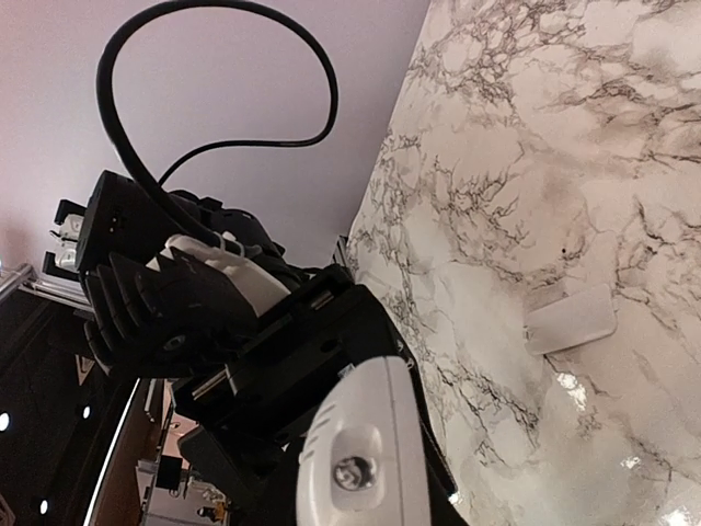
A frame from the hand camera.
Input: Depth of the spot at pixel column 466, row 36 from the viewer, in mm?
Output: Approx. 382 millimeters
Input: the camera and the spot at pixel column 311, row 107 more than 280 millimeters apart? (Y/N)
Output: Y
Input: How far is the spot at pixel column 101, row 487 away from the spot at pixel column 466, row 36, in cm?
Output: Approx. 491.1 centimeters
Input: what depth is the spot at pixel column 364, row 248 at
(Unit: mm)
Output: Approx. 585 millimeters
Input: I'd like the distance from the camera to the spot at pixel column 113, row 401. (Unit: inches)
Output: Approx. 171.4 inches
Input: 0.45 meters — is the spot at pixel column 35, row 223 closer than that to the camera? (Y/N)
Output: N
